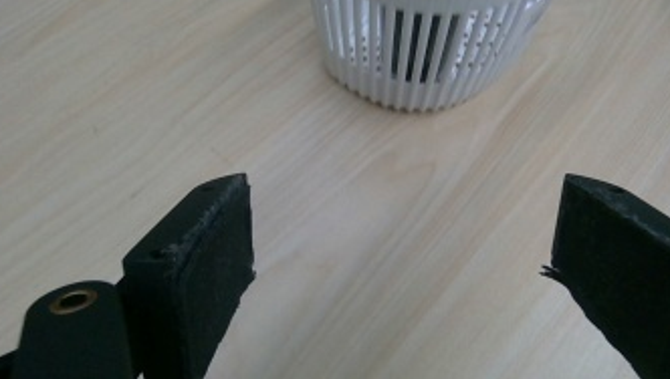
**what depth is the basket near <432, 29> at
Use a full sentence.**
In this image, the depth of the basket near <432, 29> is roughly 19.5 centimetres.

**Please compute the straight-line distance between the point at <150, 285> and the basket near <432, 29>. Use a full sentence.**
distance from the point at <150, 285> to the basket near <432, 29> is roughly 17.0 centimetres

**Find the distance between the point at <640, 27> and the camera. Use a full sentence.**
Seen from the camera, the point at <640, 27> lies at a depth of 28.3 centimetres.

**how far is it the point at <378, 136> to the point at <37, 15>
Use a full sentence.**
The 3D distance between the point at <378, 136> and the point at <37, 15> comes to 25.2 centimetres.

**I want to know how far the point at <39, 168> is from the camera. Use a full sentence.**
Along the camera's viewing axis, the point at <39, 168> is 25.5 centimetres out.

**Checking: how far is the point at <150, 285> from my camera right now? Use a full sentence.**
The camera is separated from the point at <150, 285> by 6.9 centimetres.

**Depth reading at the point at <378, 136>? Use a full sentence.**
The range from the camera to the point at <378, 136> is 25.4 centimetres.

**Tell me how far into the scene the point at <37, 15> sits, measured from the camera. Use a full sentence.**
As far as I can tell, the point at <37, 15> is 30.7 centimetres from the camera.

